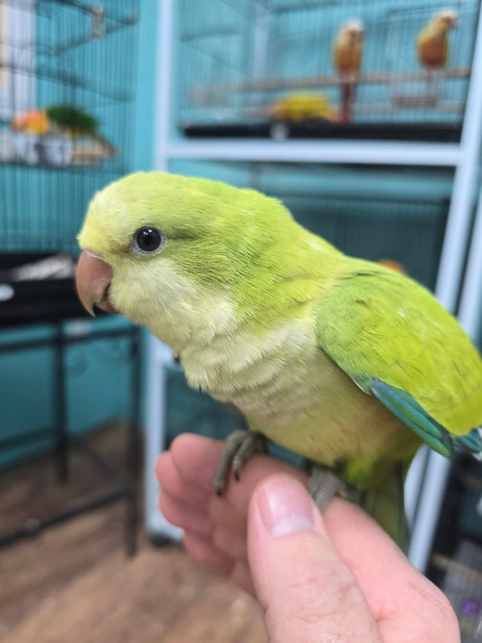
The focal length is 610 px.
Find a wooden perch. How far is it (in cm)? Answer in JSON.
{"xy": [323, 80], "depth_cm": 156.4}
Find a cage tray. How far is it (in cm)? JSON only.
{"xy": [333, 130], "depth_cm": 147.4}
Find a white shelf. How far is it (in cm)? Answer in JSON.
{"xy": [316, 152], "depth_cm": 147.7}
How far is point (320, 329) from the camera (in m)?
0.891
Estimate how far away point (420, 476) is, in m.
1.533
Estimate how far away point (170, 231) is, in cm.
86.6
